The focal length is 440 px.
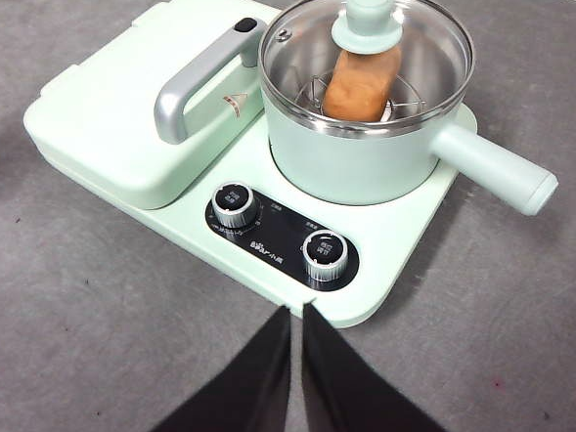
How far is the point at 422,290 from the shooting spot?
373 millimetres

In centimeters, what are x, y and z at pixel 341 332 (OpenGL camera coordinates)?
(4.4, -9.5, -35.7)

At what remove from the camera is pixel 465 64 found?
31.1 centimetres

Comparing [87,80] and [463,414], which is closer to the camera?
[463,414]

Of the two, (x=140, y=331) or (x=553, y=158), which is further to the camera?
(x=553, y=158)

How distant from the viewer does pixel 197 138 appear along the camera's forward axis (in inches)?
14.36

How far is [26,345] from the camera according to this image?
365 millimetres

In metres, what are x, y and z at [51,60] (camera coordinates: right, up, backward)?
(-0.305, 0.202, -0.575)

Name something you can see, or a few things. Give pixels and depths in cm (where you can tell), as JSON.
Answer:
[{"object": "orange-brown potato", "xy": [362, 83], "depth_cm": 32.4}, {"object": "glass lid", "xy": [365, 60]}]

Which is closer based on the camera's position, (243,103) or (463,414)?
(463,414)

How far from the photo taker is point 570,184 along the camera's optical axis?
42.3 centimetres

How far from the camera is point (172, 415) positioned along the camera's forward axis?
0.073 metres

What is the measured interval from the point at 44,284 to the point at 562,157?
0.507m

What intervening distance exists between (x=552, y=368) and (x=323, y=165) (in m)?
0.231

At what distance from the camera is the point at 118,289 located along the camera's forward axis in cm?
38.9

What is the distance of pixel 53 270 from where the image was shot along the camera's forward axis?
1.321 feet

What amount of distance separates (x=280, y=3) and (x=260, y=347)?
62.1 cm

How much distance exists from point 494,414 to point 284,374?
28.3 cm
